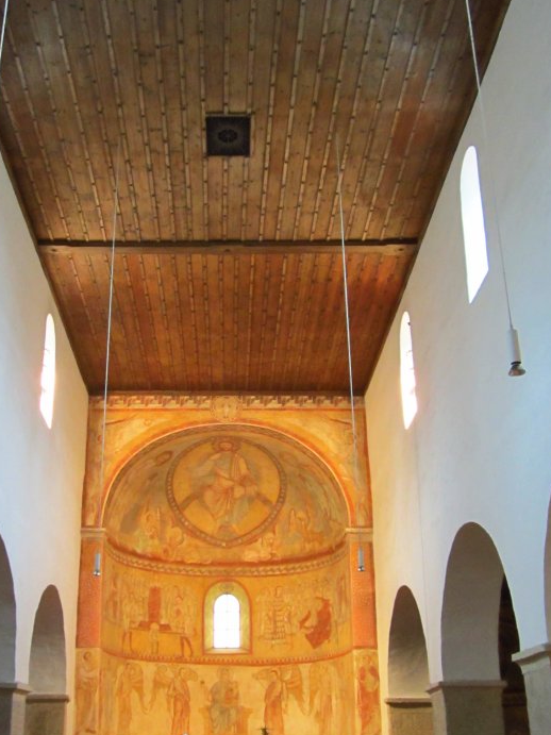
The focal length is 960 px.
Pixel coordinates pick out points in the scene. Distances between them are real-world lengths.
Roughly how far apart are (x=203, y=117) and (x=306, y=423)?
8617 millimetres

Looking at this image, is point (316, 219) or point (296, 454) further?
point (296, 454)

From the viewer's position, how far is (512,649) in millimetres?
18049

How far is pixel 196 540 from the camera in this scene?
832 inches

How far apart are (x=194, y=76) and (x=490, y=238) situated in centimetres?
386

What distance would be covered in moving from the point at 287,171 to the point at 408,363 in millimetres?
3852

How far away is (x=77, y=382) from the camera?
700 inches

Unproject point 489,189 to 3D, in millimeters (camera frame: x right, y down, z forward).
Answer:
(2257, -1869, 10408)

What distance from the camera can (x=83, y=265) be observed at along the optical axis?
48.3ft

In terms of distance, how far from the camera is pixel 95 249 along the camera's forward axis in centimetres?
1430

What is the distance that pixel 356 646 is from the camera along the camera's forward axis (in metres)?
17.4

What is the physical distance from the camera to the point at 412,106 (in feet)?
38.3

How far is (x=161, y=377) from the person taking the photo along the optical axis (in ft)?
61.6

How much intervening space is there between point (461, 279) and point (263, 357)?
6821 mm

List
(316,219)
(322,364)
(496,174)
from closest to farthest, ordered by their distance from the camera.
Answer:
(496,174) < (316,219) < (322,364)

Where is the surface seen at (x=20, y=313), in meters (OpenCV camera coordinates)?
(-3.43, -0.73, 12.85)

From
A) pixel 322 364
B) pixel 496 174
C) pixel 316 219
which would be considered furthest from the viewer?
pixel 322 364

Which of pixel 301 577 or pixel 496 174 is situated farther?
pixel 301 577

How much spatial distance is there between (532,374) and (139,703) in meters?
13.6

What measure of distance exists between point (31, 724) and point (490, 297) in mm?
10947

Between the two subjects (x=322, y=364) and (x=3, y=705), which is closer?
(x=3, y=705)

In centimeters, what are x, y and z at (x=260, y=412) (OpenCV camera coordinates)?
(-31, 90, 1924)

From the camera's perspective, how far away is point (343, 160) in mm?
12642
